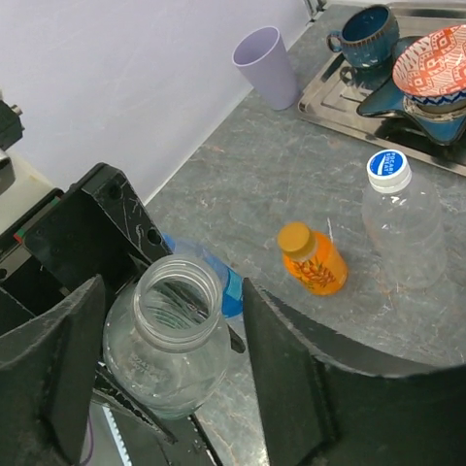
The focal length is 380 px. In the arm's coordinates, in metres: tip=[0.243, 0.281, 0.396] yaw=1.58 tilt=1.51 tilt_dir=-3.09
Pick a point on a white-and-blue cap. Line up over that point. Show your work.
White-and-blue cap: pixel (388, 171)
Where the gripper would land: (173, 286)
Gap right in the image ~ 0.095 m
Gap up in the image ~ 0.146 m
Image right, in the arm's axes = (cos(yaw), sin(yaw)) = (cos(1.58), sin(1.58)) = (-0.009, 1.000)
Image up, in the arm's axes = (-sin(yaw), cos(yaw)) = (-1.000, -0.009)
Move = gap right * image right + gap up * image up = 0.095 * (-0.009, 1.000) + 0.146 * (-1.000, -0.009) = (-0.147, 0.094) m
Target = tip + move = (0.243, 0.281) + (-0.147, 0.094) = (0.096, 0.375) m
Length of the move = sqrt((-0.147)**2 + 0.094**2) = 0.174 m
Lined up before moving (within 0.02 m)? 0.174 >= 0.02, so no
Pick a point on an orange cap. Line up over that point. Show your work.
Orange cap: pixel (293, 236)
Where the gripper would land: (173, 286)
Gap right in the image ~ -0.012 m (as if seen from straight overhead; perspective puts the point's pixel right of the landing spot)
Gap up in the image ~ 0.181 m
Image right, in the arm's axes = (cos(yaw), sin(yaw)) = (cos(1.58), sin(1.58)) = (-0.009, 1.000)
Image up, in the arm's axes = (-sin(yaw), cos(yaw)) = (-1.000, -0.009)
Move = gap right * image right + gap up * image up = -0.012 * (-0.009, 1.000) + 0.181 * (-1.000, -0.009) = (-0.181, -0.014) m
Target = tip + move = (0.243, 0.281) + (-0.181, -0.014) = (0.062, 0.267) m
Length of the move = sqrt((-0.181)**2 + (-0.014)**2) = 0.182 m
Lined up before moving (within 0.02 m)? 0.182 >= 0.02, so no
